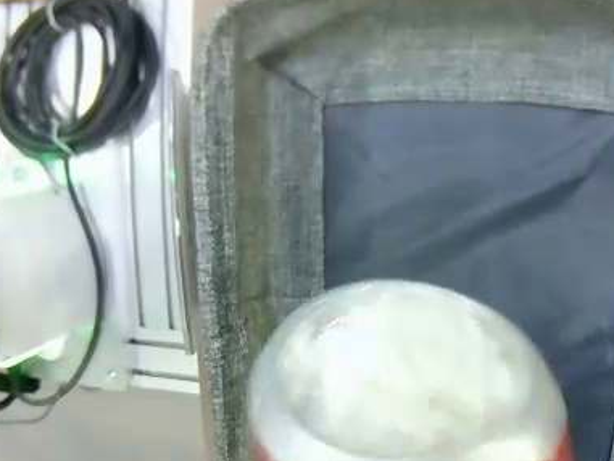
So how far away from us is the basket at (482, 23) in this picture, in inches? around 9.6 inches
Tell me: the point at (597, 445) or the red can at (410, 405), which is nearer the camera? the red can at (410, 405)
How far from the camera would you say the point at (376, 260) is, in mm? around 290 millimetres
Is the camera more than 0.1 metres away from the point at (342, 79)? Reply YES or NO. YES
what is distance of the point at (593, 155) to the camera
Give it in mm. around 253 millimetres
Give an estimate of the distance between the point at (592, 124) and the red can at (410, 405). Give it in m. around 0.205 metres
